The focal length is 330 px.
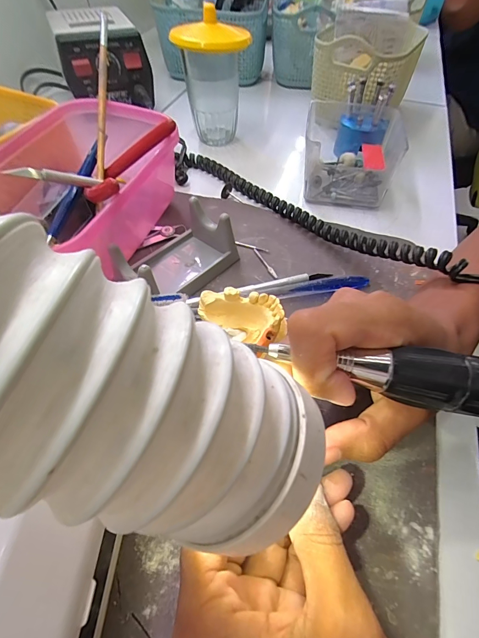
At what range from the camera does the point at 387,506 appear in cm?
16.8

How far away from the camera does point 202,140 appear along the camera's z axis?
18.31 inches

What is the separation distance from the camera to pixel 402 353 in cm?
13.7

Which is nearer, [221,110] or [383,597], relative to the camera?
[383,597]

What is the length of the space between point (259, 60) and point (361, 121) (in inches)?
11.14

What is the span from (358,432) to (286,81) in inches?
24.26

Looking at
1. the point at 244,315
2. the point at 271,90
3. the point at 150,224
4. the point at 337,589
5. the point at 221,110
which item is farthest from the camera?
the point at 271,90

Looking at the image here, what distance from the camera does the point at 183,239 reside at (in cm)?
32.1

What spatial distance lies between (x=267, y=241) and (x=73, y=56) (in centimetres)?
34.0

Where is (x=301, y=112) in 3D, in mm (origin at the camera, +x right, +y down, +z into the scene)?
(102, -316, 575)

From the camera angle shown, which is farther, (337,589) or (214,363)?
(337,589)

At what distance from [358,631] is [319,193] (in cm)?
36.9

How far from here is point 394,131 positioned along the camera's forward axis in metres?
0.37

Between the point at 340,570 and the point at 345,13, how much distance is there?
21.29 inches

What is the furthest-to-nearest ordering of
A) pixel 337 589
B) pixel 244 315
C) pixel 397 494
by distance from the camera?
1. pixel 244 315
2. pixel 397 494
3. pixel 337 589

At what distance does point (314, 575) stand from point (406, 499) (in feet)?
0.32

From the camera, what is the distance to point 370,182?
37.5cm

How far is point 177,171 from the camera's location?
15.73 inches

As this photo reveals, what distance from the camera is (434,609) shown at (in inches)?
5.32

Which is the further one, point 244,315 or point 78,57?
point 78,57

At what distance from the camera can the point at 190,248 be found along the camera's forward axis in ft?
1.04

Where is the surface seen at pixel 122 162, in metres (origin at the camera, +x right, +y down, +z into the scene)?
(-0.101, -0.132, 0.329)

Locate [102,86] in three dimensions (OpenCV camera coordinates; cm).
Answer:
(-11.9, -19.9, 34.1)
